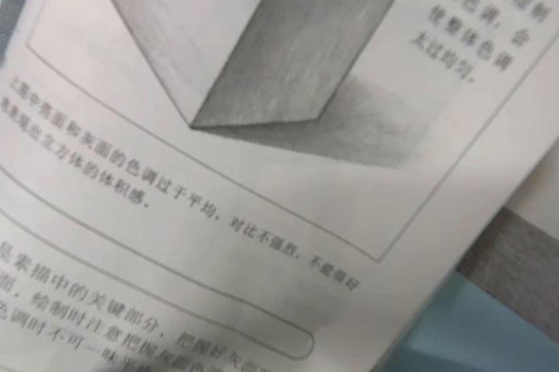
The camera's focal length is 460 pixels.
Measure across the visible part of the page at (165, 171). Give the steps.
True size ≈ 9.6 cm
Edges: (9, 49), (391, 346)
Apparent size = √((391 − 9)² + (346 − 49)²) = 484 px
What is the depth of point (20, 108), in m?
0.08
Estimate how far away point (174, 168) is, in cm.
8.5
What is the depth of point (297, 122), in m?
0.08
